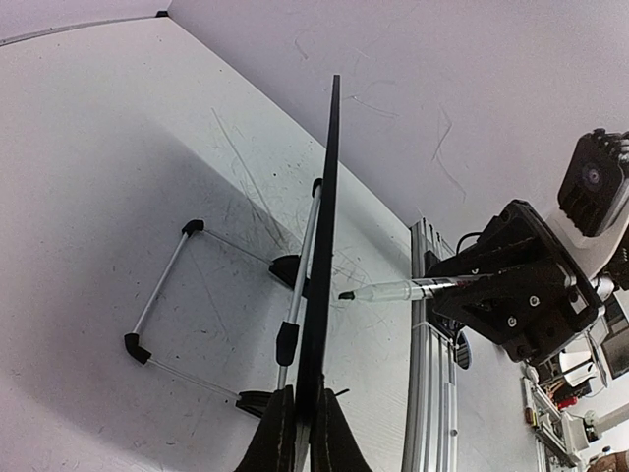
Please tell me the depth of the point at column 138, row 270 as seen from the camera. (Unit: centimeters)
I'd say 26.2 cm.
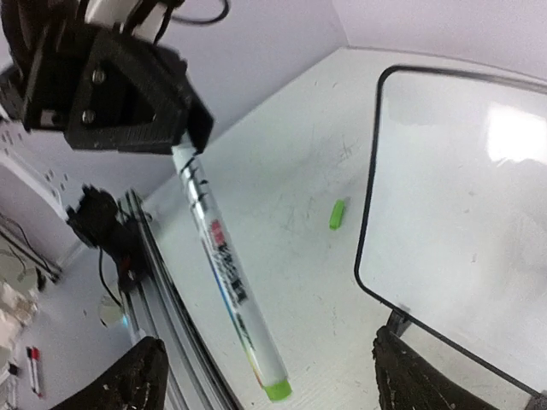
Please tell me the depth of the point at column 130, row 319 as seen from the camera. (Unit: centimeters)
I'd say 41.9 cm.
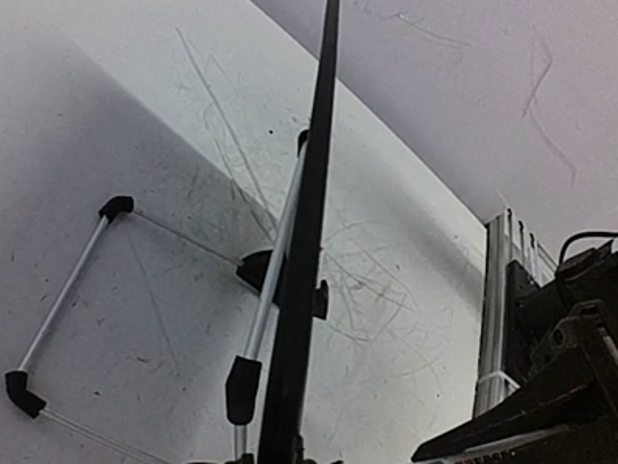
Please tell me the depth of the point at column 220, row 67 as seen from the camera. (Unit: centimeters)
I'd say 50.2 cm.
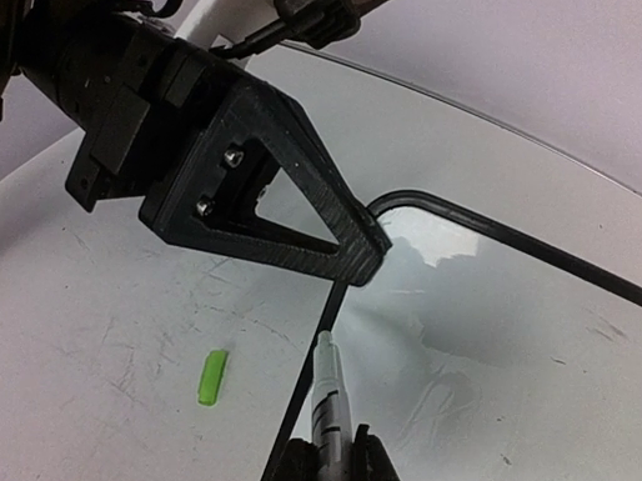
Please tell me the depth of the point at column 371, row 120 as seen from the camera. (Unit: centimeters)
I'd say 53.0 cm.
